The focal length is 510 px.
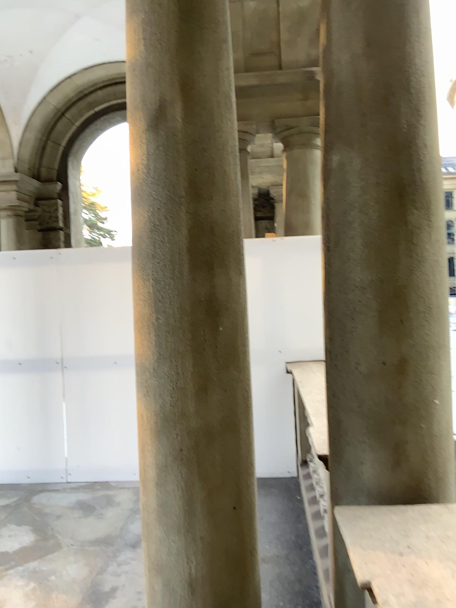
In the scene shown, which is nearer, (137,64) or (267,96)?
(137,64)

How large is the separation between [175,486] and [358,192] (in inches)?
43.5

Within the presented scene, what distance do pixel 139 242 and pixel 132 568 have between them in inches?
92.0

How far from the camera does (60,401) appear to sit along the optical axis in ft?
15.2

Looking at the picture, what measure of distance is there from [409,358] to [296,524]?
7.84ft

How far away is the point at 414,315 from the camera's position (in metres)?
1.58

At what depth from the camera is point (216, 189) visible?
1665mm

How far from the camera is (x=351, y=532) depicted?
138 centimetres

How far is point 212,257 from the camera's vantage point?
165 centimetres

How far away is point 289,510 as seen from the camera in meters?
3.79

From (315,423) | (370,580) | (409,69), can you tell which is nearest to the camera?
(370,580)

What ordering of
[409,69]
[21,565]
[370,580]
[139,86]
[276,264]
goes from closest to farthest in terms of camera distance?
[370,580] < [409,69] < [139,86] < [21,565] < [276,264]

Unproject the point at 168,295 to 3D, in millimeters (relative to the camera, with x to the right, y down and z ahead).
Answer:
(-191, -26, 1638)

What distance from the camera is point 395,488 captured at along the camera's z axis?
1600mm

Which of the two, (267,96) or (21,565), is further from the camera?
(267,96)

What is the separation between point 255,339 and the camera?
4.49m

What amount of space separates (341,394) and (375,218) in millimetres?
580

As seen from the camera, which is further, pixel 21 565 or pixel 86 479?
pixel 86 479

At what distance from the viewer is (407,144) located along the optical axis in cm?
157

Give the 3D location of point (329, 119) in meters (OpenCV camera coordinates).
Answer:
(0.33, -0.60, 1.66)

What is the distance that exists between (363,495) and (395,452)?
0.58 ft

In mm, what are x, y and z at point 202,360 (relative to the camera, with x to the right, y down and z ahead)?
(-82, 182, 1637)

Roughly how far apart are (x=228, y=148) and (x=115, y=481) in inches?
142
